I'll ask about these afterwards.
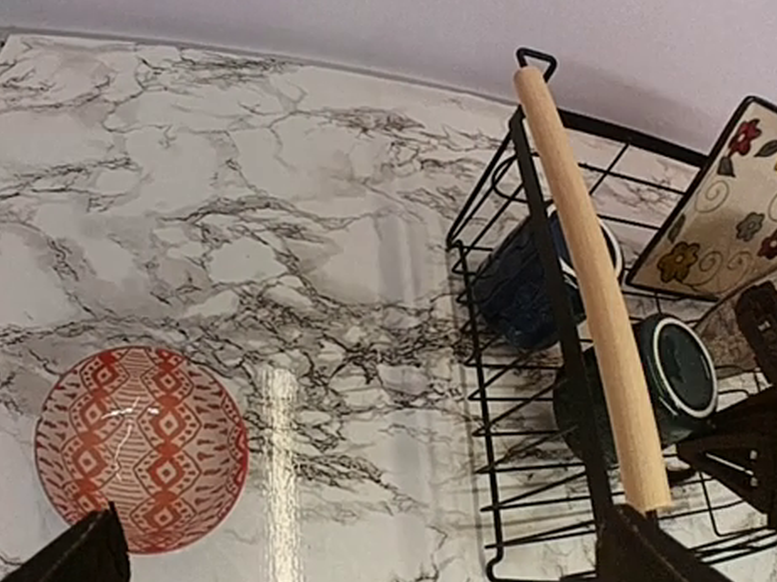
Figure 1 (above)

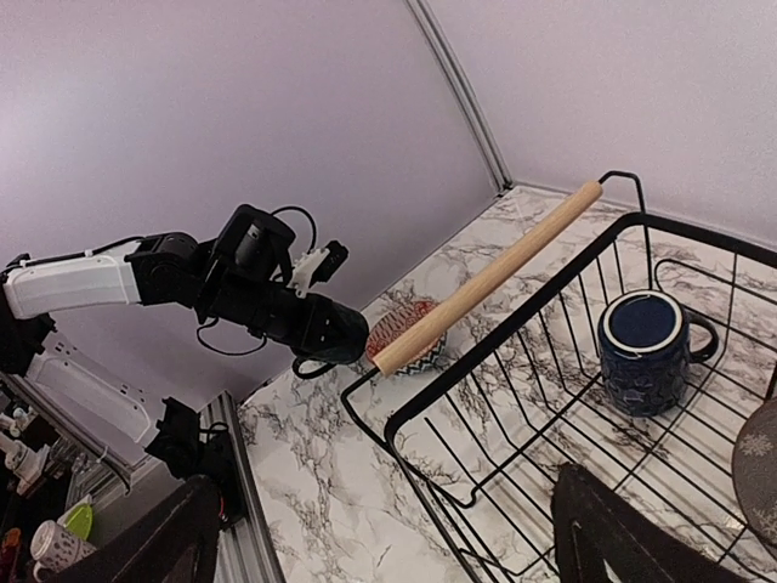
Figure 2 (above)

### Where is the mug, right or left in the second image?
right

